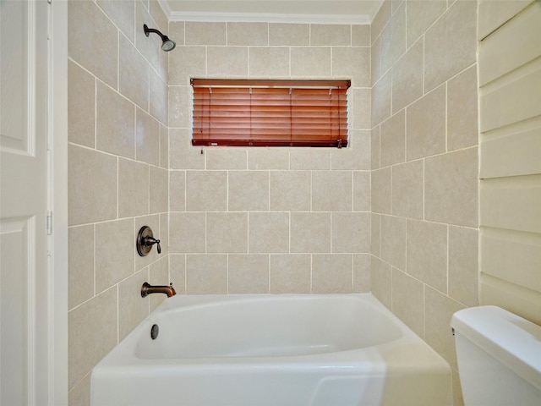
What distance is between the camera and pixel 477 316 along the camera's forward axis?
2.18ft

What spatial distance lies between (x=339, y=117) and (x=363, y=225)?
0.74m

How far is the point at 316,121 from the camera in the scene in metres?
1.73

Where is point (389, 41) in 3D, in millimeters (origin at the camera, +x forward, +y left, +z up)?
(1437, -671, 909)

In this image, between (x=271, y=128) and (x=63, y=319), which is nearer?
(x=63, y=319)

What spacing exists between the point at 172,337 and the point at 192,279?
14.0 inches

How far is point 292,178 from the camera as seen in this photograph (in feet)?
5.56

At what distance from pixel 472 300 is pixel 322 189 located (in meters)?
1.00

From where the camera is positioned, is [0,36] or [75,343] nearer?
[0,36]

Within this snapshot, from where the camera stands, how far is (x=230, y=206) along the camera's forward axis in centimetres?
169

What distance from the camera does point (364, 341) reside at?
1.50 m

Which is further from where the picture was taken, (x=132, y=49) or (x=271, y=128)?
(x=271, y=128)

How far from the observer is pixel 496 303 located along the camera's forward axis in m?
0.76

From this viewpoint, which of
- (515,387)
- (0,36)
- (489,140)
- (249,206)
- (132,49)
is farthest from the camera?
(249,206)

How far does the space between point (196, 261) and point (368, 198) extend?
1.23 metres

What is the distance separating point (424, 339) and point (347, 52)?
5.60ft

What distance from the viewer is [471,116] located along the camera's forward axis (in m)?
0.86

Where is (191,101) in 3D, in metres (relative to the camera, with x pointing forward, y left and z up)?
(1.70, 0.53, 0.68)

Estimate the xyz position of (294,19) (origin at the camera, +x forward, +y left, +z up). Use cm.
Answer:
(167, -16, 120)

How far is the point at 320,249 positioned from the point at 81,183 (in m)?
1.35

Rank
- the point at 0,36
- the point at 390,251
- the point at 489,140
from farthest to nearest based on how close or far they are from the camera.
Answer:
1. the point at 390,251
2. the point at 489,140
3. the point at 0,36

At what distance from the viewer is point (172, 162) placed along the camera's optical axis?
1682 millimetres

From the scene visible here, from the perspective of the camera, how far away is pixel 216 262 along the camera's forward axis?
5.57 feet
